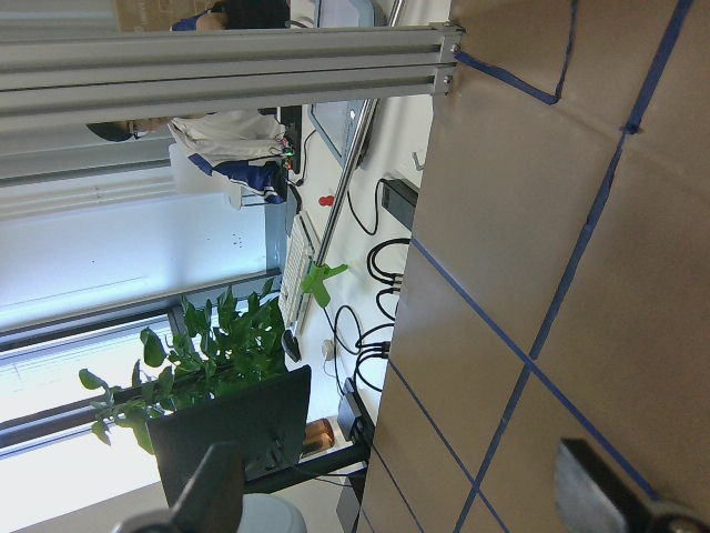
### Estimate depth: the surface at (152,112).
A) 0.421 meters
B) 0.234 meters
A

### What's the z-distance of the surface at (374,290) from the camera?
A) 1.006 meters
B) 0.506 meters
A

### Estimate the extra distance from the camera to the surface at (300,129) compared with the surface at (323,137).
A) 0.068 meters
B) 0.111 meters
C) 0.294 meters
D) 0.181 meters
D

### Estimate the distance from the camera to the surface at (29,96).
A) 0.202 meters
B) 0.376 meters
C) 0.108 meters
B

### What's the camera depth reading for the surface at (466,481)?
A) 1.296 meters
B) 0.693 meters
B

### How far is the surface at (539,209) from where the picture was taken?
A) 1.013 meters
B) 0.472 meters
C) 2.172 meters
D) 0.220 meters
B

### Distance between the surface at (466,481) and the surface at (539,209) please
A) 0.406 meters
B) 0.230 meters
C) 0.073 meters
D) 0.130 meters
A

